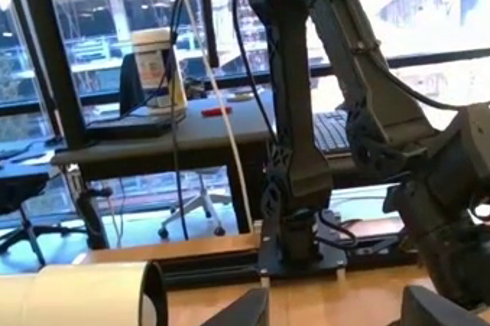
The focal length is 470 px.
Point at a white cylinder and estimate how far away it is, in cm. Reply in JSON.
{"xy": [164, 84], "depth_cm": 125.2}
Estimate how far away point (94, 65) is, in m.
3.18
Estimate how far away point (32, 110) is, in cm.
316.9
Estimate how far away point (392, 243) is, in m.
0.68
